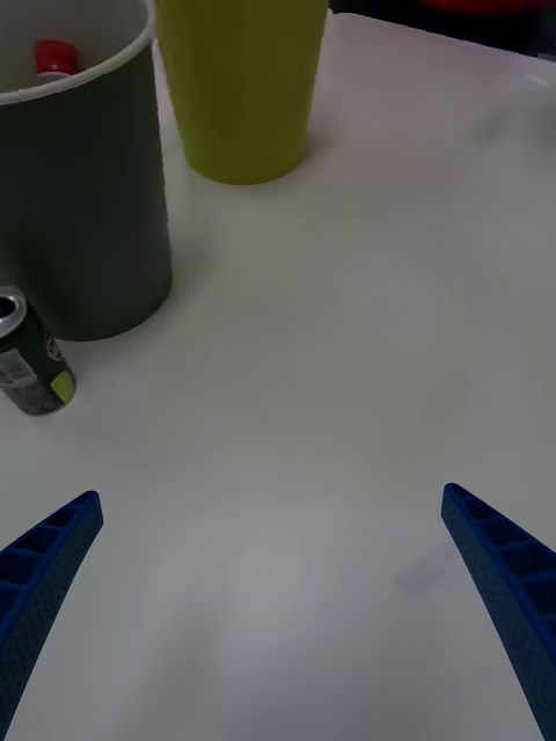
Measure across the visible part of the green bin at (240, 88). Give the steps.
Actual span ≈ 15.9 cm
Edges: (169, 92), (312, 92)
Span in the image = 312 − 169 = 143 px
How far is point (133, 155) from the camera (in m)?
0.309
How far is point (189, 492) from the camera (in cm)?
35.0
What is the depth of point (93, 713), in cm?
27.5
